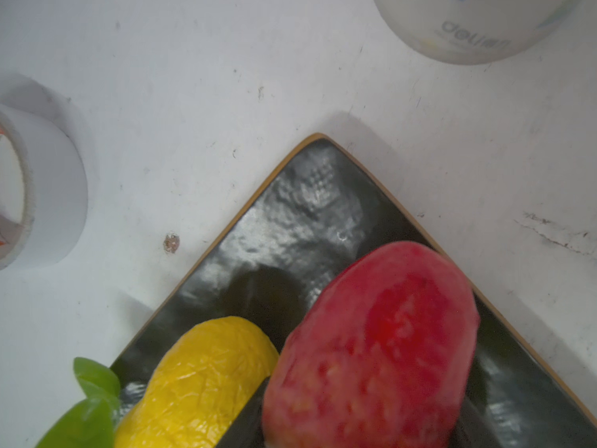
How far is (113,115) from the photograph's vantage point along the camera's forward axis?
180 mm

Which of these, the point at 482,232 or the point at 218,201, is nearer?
the point at 482,232

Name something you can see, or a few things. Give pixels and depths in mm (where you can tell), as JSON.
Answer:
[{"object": "red strawberry", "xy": [371, 349]}, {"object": "lemon", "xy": [194, 394], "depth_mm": 103}]

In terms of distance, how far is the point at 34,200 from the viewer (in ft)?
0.54

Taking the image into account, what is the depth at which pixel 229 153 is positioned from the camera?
15.5 centimetres

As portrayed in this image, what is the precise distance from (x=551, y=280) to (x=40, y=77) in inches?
12.03

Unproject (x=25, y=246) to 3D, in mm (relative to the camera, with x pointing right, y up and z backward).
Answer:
(-147, -12, -169)

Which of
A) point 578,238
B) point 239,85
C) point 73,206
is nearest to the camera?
point 578,238

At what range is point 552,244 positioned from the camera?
10.3 centimetres

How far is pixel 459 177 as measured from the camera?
11.6cm

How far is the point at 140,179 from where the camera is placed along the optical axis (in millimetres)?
175

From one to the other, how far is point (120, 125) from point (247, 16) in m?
0.10

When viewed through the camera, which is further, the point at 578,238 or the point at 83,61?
the point at 83,61

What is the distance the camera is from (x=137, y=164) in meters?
0.17

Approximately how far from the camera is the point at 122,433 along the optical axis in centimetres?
11.1

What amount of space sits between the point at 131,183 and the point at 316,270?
12.6cm

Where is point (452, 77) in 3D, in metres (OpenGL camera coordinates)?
(0.072, 0.064, -0.117)

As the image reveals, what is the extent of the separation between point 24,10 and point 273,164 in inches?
7.29
